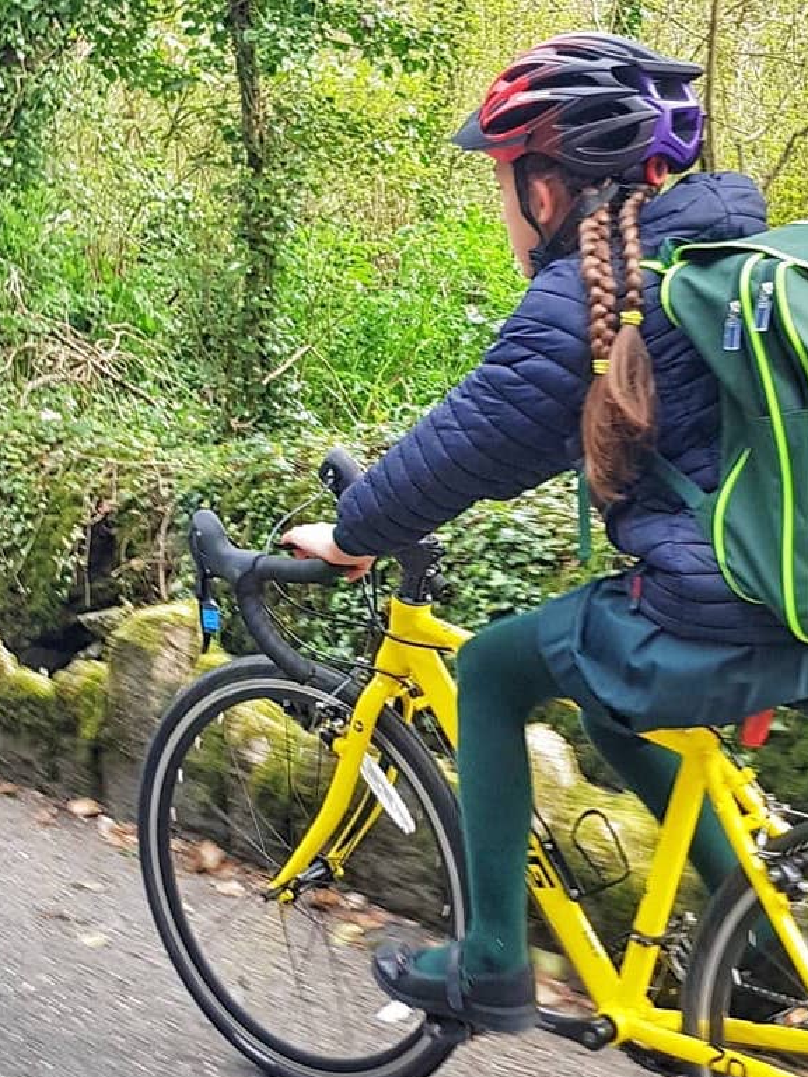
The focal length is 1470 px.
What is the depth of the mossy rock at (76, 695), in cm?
509.4
